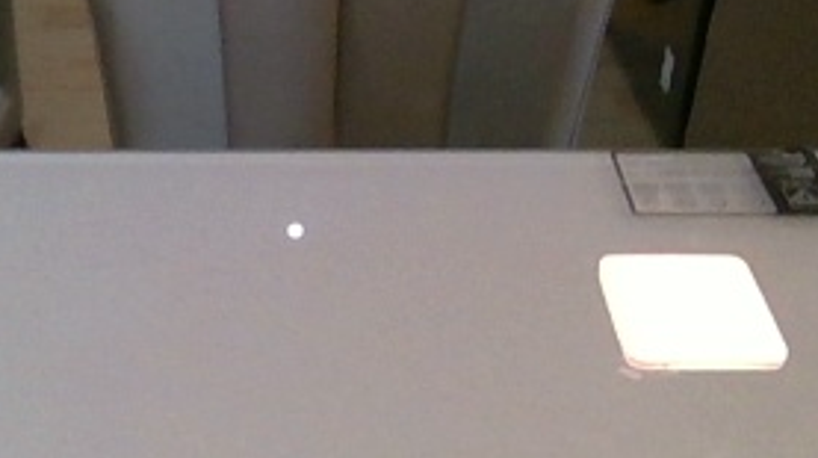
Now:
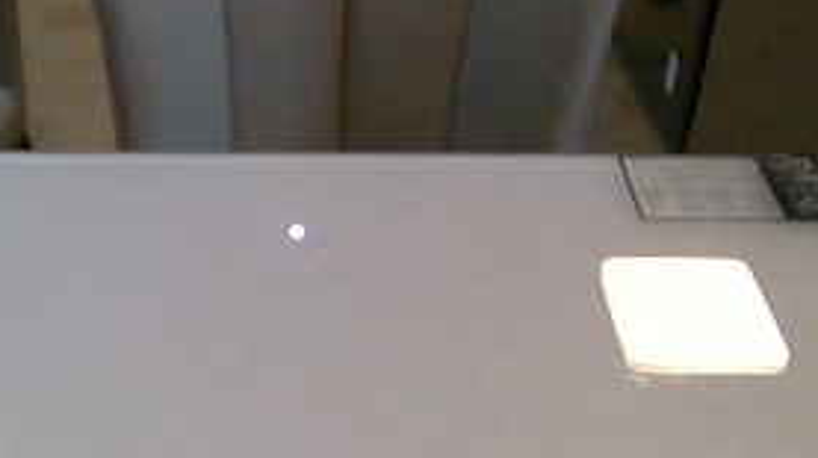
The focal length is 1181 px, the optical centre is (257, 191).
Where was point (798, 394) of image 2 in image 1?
[796, 391]
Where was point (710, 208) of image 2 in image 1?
[703, 203]
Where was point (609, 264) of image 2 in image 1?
[607, 261]
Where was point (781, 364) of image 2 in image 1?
[779, 361]
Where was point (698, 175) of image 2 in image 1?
[690, 171]
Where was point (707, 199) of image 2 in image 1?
[700, 194]
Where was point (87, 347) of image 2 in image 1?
[83, 346]
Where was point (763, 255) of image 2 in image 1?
[758, 251]
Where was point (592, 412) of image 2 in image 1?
[587, 408]
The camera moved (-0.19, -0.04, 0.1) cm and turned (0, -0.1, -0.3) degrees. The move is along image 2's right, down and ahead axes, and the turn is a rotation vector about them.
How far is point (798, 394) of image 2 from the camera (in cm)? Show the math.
Match in image 1: (796, 391)
Lens distortion: small
With the camera's turn undone = (796, 391) rotated by (0, 0.1, 0.3) degrees = (797, 394)
Disparity in x = 797 − 798 = -1 px, too small to triangulate
Estimated depth ≈ 62.4 cm
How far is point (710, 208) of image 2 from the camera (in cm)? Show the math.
Match in image 1: (703, 203)
Lens distortion: small
With the camera's turn undone = (703, 203) rotated by (0, 0.1, 0.3) degrees = (705, 205)
Disparity in x = 705 − 710 = -5 px, too small to triangulate
Estimated depth ≈ 77.3 cm
